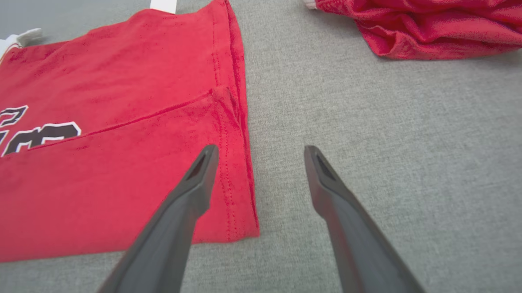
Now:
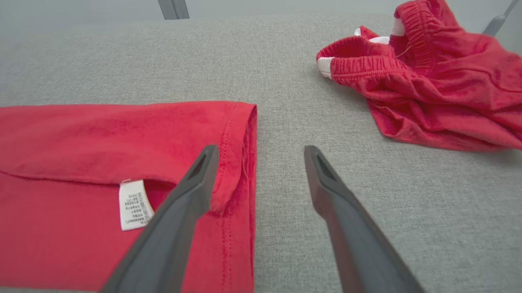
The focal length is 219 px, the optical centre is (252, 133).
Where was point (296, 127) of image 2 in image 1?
[286, 64]
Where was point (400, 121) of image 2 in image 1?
[393, 36]
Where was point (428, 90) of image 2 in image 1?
out of view
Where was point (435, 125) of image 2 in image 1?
[430, 35]
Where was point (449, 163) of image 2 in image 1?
[449, 72]
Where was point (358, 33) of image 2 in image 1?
out of view
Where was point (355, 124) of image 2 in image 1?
[347, 51]
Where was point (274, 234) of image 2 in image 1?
[275, 166]
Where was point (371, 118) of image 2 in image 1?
[363, 42]
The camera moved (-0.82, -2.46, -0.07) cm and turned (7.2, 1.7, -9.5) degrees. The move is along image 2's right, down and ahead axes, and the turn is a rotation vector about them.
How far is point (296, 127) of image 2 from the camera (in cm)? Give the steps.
In image 1: (286, 64)
Lens distortion: small
Corrected for the turn = (286, 64) rotated by (-7.2, -1.7, 9.5) degrees = (287, 99)
Parallax in y = 99 - 127 = -28 px
Pixels from centre = 99 - 133 = -34 px
Depth = (focal length * move down - pixels from centre * move ahead) / parallax = (219 * (-2.46) - (-34) * (-0.07)) / (-28) = (-538.74 - 2.38) / (-28) = -541.12 / (-28) = 19.3 cm
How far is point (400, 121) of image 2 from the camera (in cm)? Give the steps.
In image 1: (393, 36)
Lens distortion: small
Corrected for the turn = (393, 36) rotated by (-7.2, -1.7, 9.5) degrees = (390, 91)
Parallax in y = 91 - 121 = -30 px
Pixels from centre = 91 - 133 = -42 px
Depth = (focal length * move down - pixels from centre * move ahead) / parallax = (219 * (-2.46) - (-42) * (-0.07)) / (-30) = (-538.74 - 2.94) / (-30) = -541.68 / (-30) = 18.1 cm
